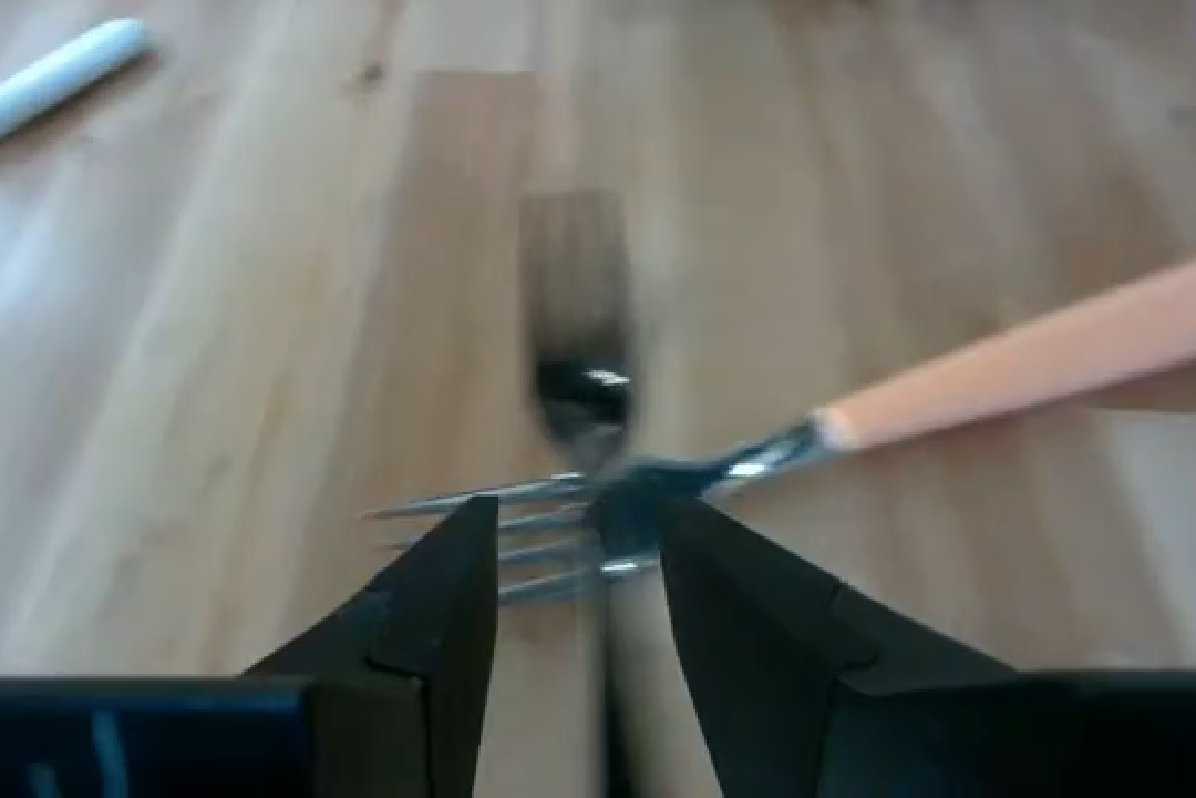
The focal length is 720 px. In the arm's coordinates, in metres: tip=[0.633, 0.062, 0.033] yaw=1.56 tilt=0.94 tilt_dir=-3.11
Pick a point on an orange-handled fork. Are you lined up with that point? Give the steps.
Orange-handled fork: pixel (1048, 364)
Going straight down, the gripper lands at: (586, 598)
Error right in the picture ≈ 0.096 m
Error up in the picture ≈ 0.041 m
Picture right, in the arm's axes = (cos(yaw), sin(yaw)) = (cos(1.56), sin(1.56)) = (0.011, 1.000)
Picture up, in the arm's axes = (-sin(yaw), cos(yaw)) = (-1.000, 0.011)
Move = error right × picture right + error up × picture up = 0.096 × (0.011, 1.000) + 0.041 × (-1.000, 0.011) = (-0.040, 0.096) m
Target = tip + move = (0.633, 0.062) + (-0.040, 0.096) = (0.593, 0.158) m
Length of the move = √((-0.040)² + 0.096²) = 0.104 m
Lined up (within 0.02 m)? 0.104 ≥ 0.02, so no
